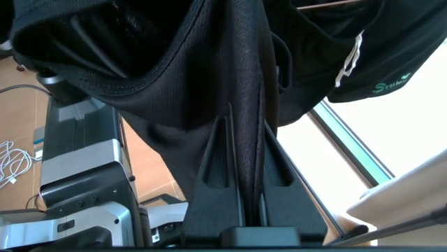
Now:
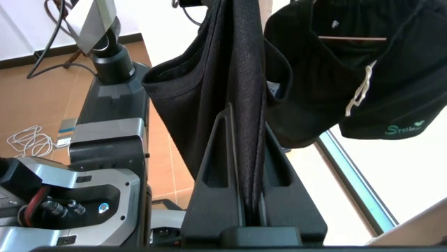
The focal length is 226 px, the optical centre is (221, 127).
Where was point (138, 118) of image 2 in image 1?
[112, 140]
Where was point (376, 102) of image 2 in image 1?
[365, 65]
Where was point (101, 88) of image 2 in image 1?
[60, 110]
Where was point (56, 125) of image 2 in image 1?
[29, 137]
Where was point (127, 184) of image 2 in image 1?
[116, 221]
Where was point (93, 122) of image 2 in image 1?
[61, 154]
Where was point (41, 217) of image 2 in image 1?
out of view
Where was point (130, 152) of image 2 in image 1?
[112, 180]
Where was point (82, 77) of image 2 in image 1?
hidden
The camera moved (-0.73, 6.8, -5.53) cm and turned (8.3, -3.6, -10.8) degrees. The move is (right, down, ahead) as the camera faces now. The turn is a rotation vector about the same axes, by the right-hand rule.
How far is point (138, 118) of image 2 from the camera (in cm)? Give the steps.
Same point in image 1: (112, 140)
Lens distortion: small
With the camera's turn undone = (112, 140) rotated by (-8.3, 3.6, 10.8) degrees = (124, 153)
Disparity in y = 153 - 118 = 35 px
Pixels from centre = 153 - 127 = 26 px
Depth = (focal length × move down - pixels from centre × move ahead) / disparity = (226 × 6.8 - 26 × (-5.53)) / 35 = (1536.8 - (-143.78)) / 35 = 1680.58 / 35 = 48.0 cm
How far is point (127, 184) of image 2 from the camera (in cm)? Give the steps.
Same point in image 1: (116, 221)
Lens distortion: small
With the camera's turn undone = (116, 221) rotated by (-8.3, 3.6, 10.8) degrees = (107, 237)
Disparity in y = 237 - 184 = 53 px
Pixels from centre = 237 - 127 = 110 px
Depth = (focal length × move down - pixels from centre × move ahead) / disparity = (226 × 6.8 - 110 × (-5.53)) / 53 = (1536.8 - (-608.3)) / 53 = 2145.1 / 53 = 40.5 cm
